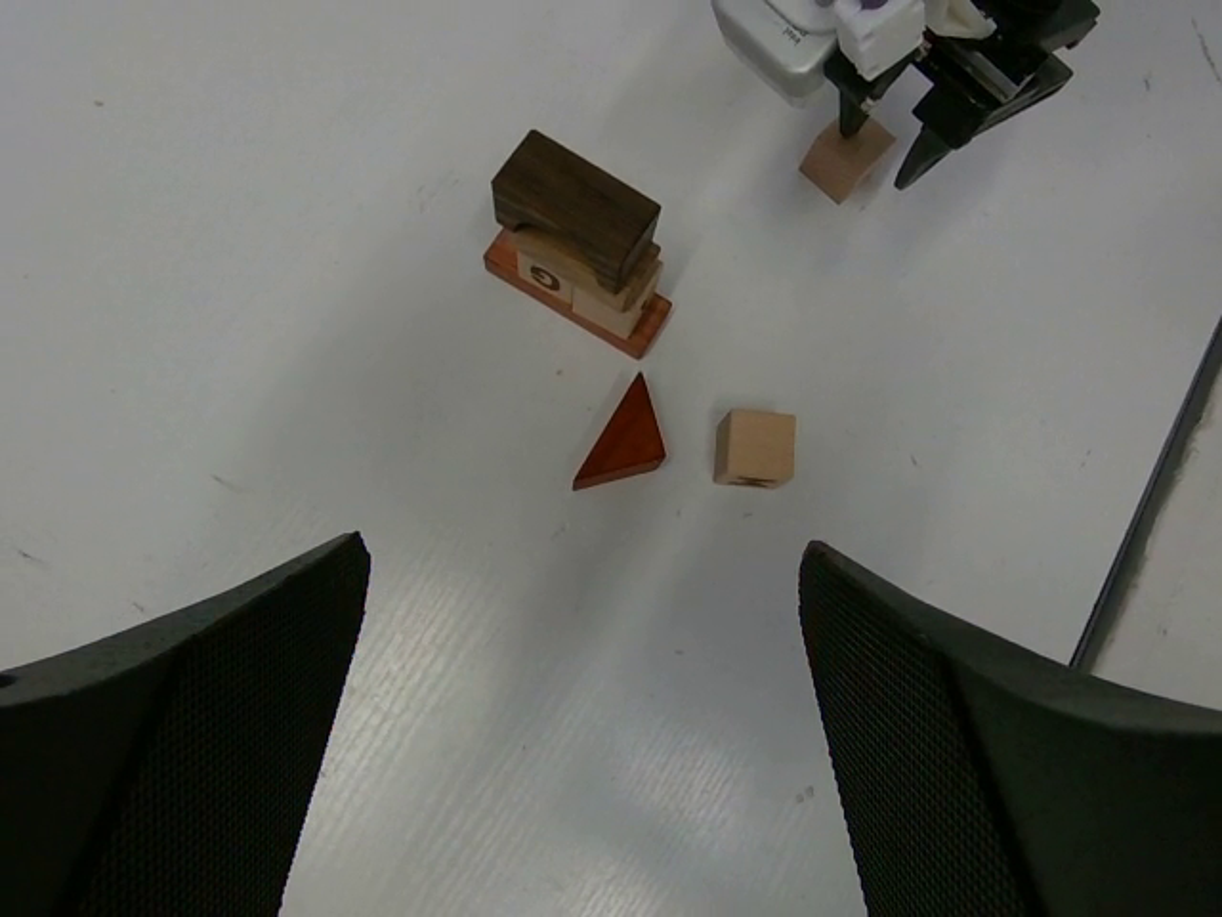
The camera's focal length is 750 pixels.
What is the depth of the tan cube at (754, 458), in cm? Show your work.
True size ≈ 3.4 cm
Edge pixels: (752, 486), (758, 410)
Apparent size = √((758 - 752)² + (486 - 410)²) = 76 px
Distance from the camera = focal length × true size / apparent size = 750 × 3.4 / 76 = 33.6 cm
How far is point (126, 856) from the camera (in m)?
0.077
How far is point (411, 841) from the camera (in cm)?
31.4
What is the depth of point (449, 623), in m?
0.334
